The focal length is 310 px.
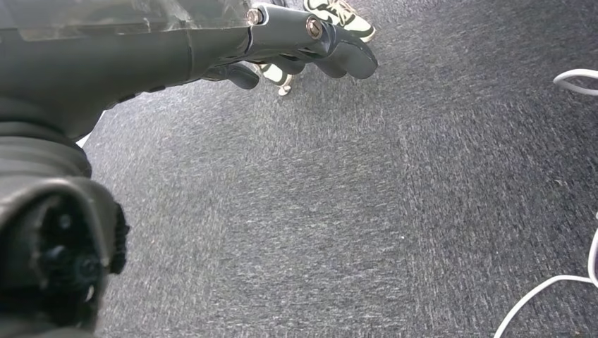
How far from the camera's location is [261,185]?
33.43 inches

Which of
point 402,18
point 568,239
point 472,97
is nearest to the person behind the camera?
point 568,239

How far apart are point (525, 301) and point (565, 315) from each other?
0.160 feet

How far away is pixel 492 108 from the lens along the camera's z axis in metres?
0.68

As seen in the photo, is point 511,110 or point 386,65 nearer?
point 511,110

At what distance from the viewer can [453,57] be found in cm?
81.4

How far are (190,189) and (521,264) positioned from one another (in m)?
0.87

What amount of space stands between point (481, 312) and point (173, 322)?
0.66m

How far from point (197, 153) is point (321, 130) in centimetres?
47.1

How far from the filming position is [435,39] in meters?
0.88

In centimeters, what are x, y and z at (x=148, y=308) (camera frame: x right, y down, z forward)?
(-39.6, 35.5, 78.4)

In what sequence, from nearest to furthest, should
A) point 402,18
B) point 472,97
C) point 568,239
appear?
point 568,239 < point 472,97 < point 402,18

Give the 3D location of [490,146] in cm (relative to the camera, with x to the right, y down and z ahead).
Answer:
(39.8, -5.3, 63.2)

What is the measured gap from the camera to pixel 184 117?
4.085 ft

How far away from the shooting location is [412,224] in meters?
0.61

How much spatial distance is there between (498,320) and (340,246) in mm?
297

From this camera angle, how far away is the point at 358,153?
76.7 centimetres

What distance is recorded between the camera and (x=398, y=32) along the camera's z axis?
3.193 ft

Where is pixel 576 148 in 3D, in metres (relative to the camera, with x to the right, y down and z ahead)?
(0.510, -0.044, 0.555)

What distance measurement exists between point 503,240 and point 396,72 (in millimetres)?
542

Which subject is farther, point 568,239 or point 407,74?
point 407,74

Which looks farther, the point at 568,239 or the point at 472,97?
the point at 472,97

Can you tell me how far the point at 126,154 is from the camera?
1.28 metres
